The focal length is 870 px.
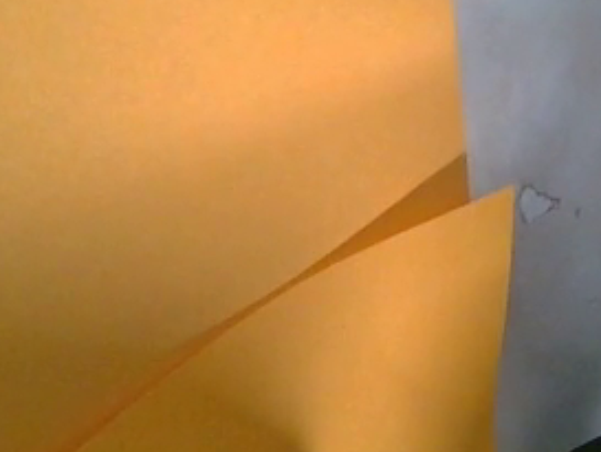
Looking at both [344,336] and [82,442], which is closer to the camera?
[82,442]

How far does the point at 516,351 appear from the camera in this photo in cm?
12.9

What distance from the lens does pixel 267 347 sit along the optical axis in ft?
0.29

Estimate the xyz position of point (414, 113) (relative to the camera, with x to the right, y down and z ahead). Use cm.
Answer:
(1.4, -1.4, 10.4)

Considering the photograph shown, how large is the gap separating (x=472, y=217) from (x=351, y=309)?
2.6 cm

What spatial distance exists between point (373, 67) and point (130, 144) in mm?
33

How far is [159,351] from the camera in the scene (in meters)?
0.08

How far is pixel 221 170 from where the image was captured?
84 millimetres

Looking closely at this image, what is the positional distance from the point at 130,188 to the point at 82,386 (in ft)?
0.06

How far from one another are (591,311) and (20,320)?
0.10 m

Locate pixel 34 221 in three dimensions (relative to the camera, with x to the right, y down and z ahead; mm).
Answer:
(-21, 0, 70)

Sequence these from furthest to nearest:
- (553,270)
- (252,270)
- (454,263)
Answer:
1. (553,270)
2. (454,263)
3. (252,270)

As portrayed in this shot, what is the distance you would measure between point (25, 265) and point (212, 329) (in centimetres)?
2.1

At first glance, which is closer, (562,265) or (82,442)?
(82,442)

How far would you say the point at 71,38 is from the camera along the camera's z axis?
71 mm

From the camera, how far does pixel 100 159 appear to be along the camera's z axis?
74mm

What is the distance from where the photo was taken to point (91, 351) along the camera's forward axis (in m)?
0.08

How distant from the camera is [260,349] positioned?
0.288 ft

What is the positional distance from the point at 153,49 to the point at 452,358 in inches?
2.30

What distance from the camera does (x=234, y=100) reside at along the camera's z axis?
0.08 meters

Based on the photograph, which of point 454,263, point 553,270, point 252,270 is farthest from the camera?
point 553,270

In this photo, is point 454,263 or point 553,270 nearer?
point 454,263

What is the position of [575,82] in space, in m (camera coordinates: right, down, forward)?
(0.043, -0.022, 0.133)
